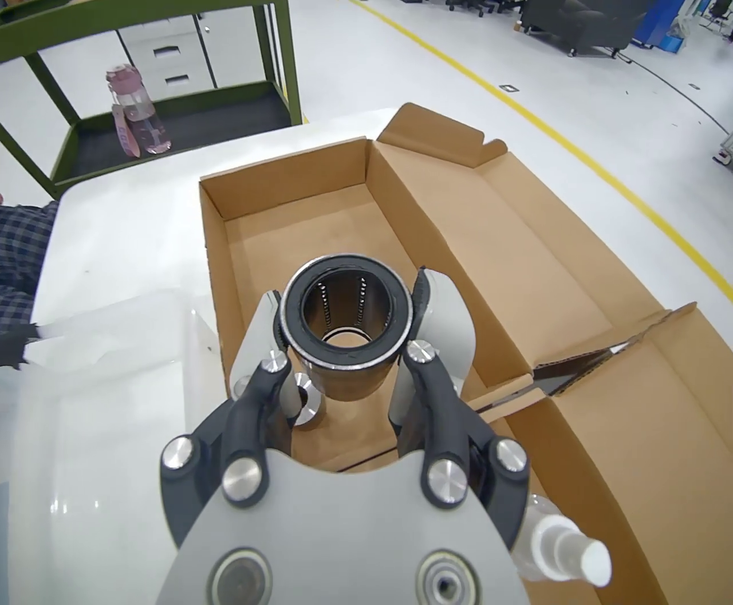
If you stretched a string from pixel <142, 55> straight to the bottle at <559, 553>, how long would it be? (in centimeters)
215.7
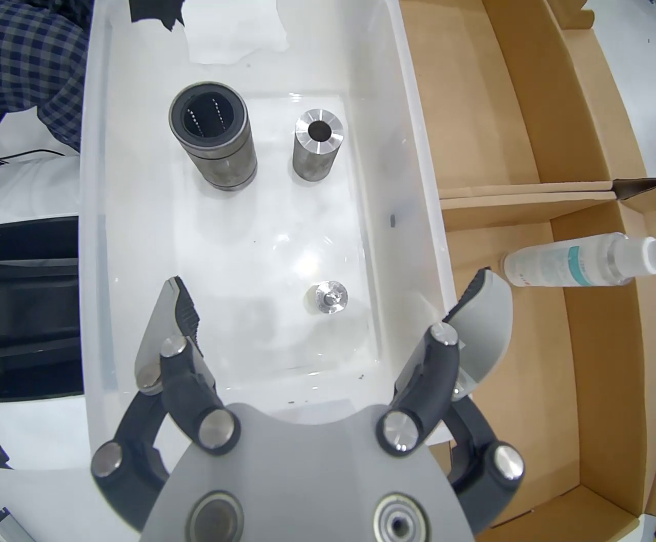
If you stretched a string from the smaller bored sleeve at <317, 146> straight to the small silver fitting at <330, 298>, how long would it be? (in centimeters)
11.6
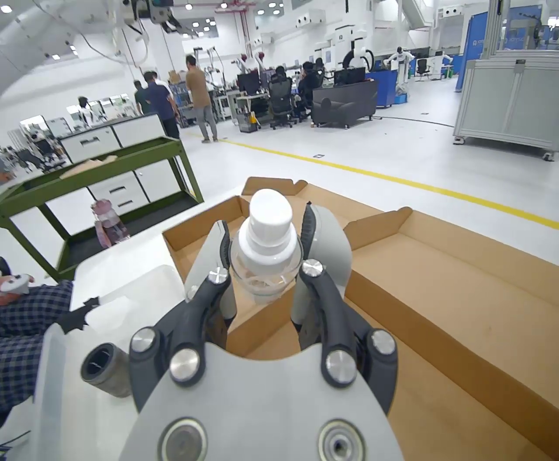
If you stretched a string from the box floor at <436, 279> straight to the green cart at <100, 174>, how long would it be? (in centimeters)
97.1
